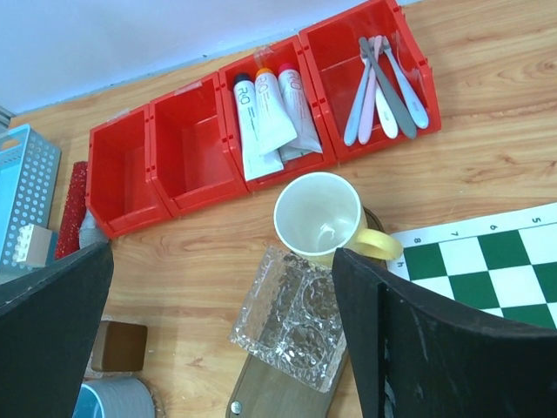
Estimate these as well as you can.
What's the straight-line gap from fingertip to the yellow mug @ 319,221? 28.5 centimeters
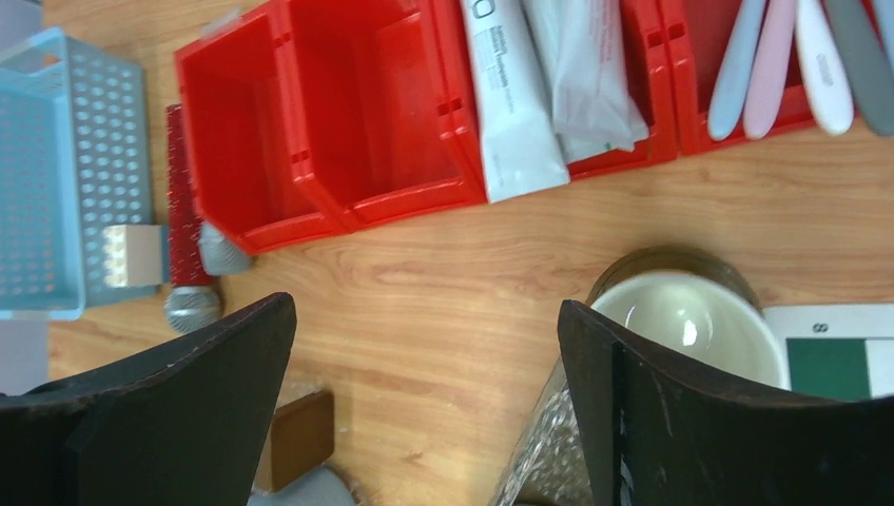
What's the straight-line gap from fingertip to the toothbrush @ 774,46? 23.0 centimeters
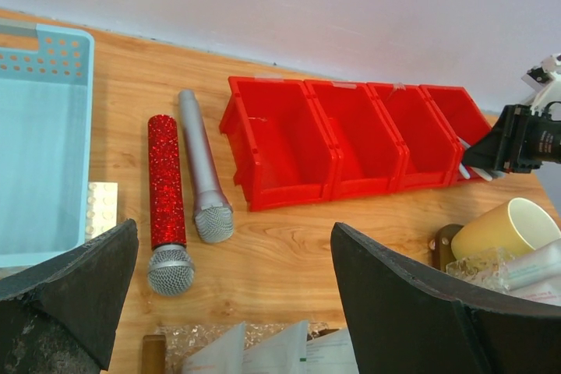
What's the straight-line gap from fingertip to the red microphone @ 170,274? 21.0 centimeters
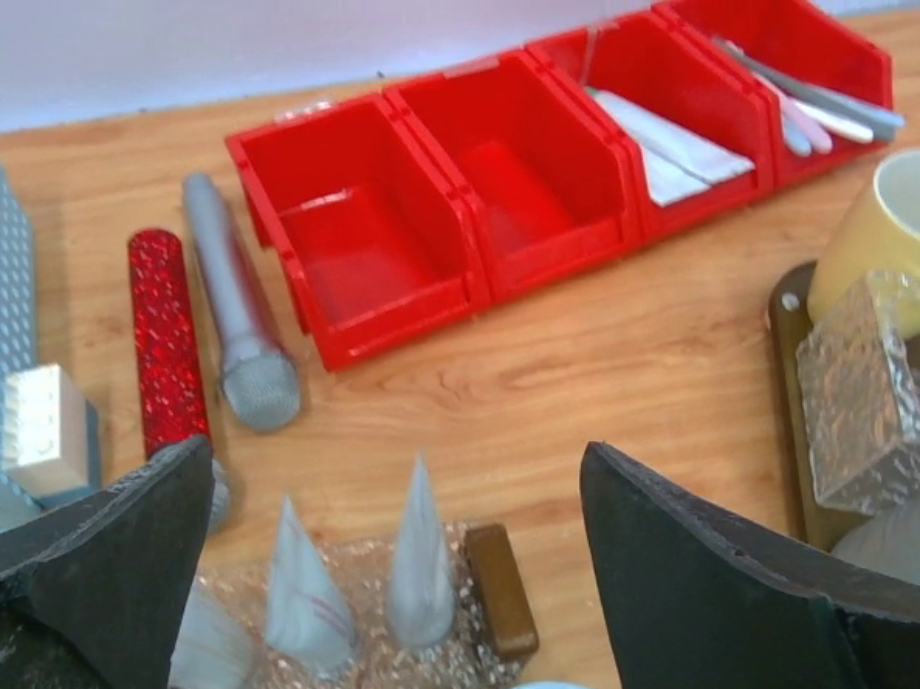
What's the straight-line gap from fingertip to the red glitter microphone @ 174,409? 28.1 centimeters
